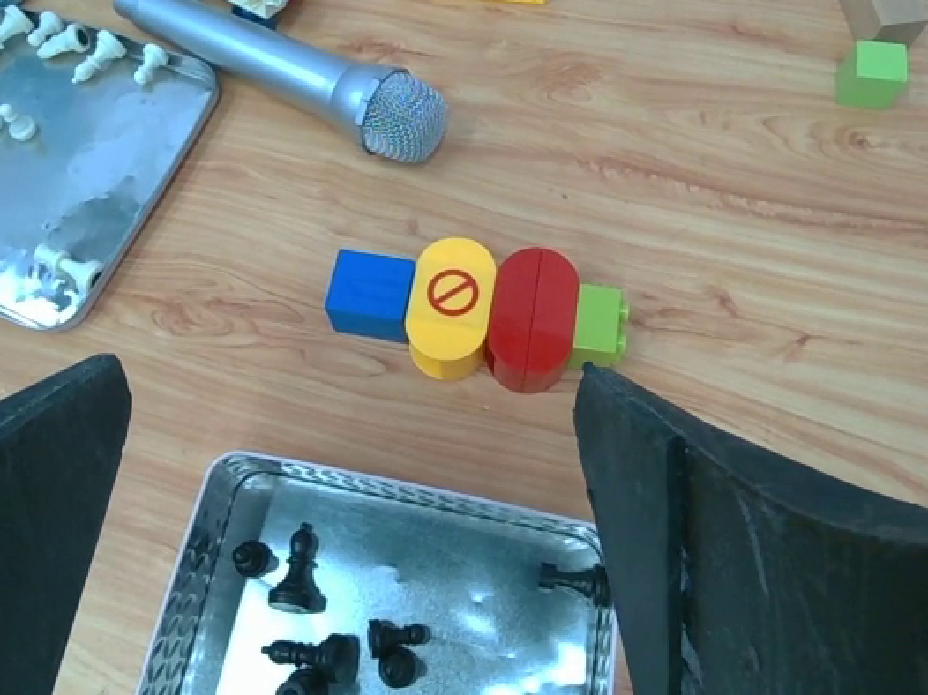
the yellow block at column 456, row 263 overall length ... 3 inches
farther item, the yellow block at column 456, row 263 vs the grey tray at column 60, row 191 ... The grey tray
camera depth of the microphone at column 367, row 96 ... 15 inches
